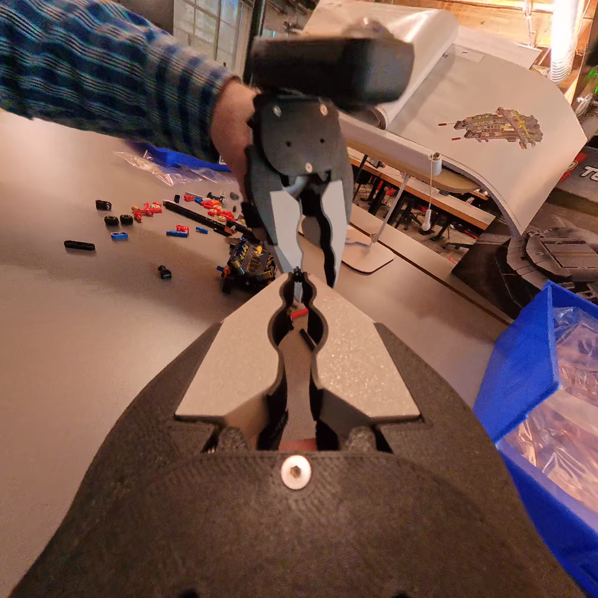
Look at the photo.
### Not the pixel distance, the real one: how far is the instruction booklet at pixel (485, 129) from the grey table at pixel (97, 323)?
approx 499 millimeters

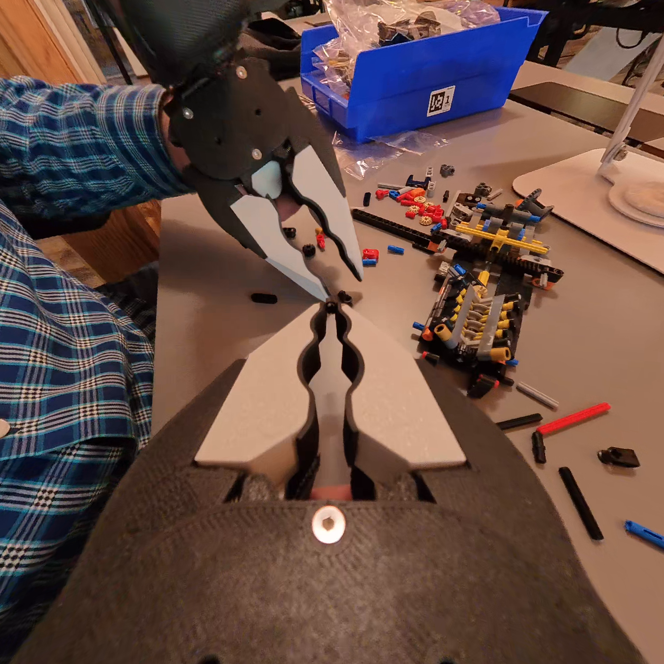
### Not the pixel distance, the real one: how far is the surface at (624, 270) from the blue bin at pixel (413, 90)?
approx 345 millimeters

